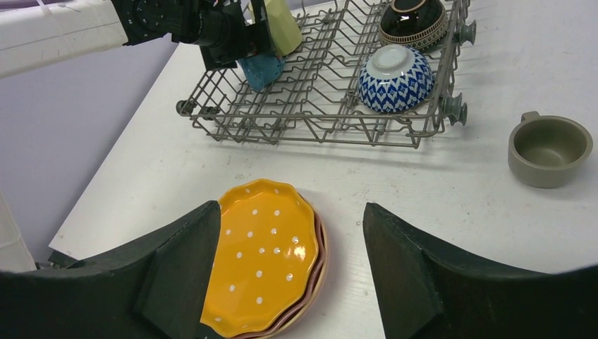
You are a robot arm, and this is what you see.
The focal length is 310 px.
1. The rack located at (320, 95) left of the jaws? Return a boolean.
False
2. left or right: which way must the blue-white bowl located at (395, 85) be moved to line up with the gripper?
Left.
3. Is the gripper located left or right of the grey mug in the camera view?
Left.
4. To bring the grey mug to the orange dotted plate located at (266, 251), should the robot move it toward the left or the right side of the image?
Left.
5. If the robot picked up the rack located at (320, 95), which way would it have to carry it in the image to reach the orange dotted plate located at (266, 251), down or up?
Down.
6. Which direction in the image, down or up, should the grey mug be moved toward the orange dotted plate located at (266, 251)?
Down.
